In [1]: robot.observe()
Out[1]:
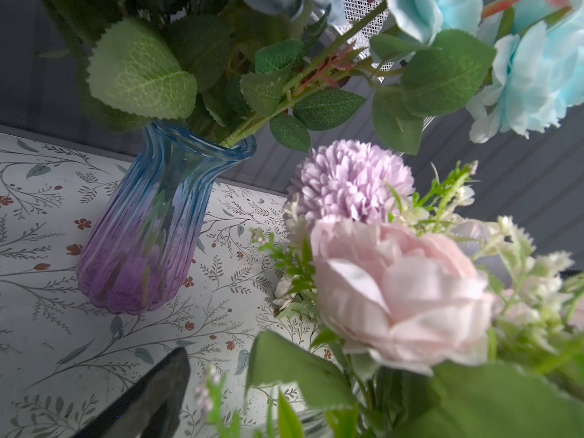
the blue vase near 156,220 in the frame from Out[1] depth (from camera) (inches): 9
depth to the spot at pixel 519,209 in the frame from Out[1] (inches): 23
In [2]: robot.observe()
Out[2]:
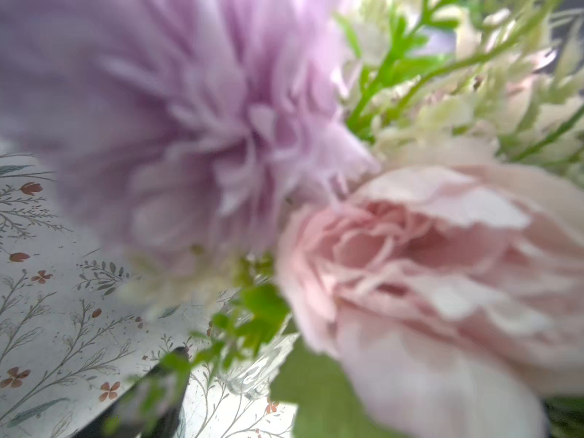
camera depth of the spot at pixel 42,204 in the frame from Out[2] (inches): 11
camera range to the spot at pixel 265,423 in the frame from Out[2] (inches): 10
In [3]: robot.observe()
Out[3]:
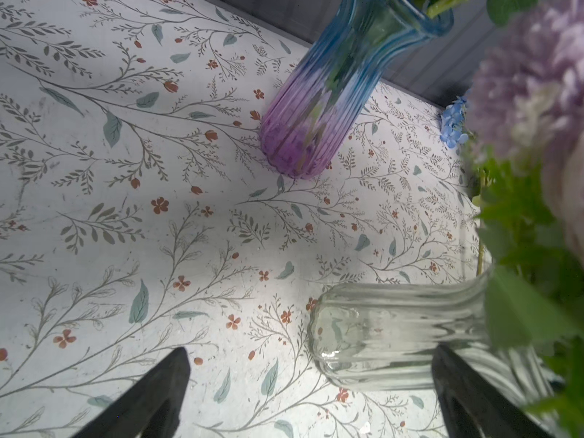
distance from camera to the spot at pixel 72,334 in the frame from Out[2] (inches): 9
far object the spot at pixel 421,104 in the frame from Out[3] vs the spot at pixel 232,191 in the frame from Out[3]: spot at pixel 421,104 in the frame from Out[3]
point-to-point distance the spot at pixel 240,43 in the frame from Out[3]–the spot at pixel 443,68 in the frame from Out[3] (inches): 19
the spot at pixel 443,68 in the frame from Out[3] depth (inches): 22
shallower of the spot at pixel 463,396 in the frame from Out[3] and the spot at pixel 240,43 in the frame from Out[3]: spot at pixel 463,396 in the frame from Out[3]
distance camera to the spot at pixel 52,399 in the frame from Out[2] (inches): 8
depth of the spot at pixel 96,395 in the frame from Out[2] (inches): 8
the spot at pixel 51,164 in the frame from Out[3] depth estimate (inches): 10
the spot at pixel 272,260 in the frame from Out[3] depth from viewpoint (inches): 12
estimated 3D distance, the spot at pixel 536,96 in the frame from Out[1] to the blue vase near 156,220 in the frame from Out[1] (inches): 11
